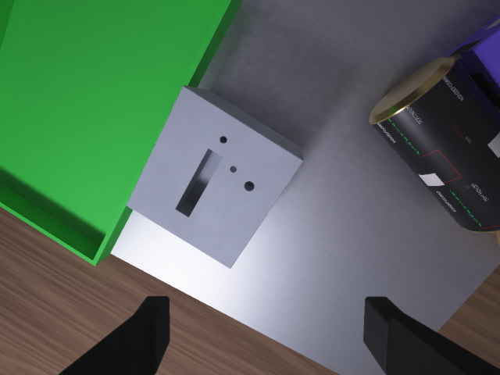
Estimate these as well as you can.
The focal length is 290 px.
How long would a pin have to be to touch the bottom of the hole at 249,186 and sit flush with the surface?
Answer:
Approx. 1.3 cm
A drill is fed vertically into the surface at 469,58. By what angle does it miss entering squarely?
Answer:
Approx. 90°
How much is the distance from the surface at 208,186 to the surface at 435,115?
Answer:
Approx. 16.1 cm
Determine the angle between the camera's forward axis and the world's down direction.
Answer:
Approx. 18°
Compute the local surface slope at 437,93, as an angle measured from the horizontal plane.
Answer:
Approx. 4°
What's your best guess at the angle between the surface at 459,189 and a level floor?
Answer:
Approx. 40°
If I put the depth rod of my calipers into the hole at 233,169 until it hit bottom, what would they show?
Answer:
Approx. 0.3 cm
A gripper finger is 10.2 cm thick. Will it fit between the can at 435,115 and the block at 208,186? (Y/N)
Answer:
N
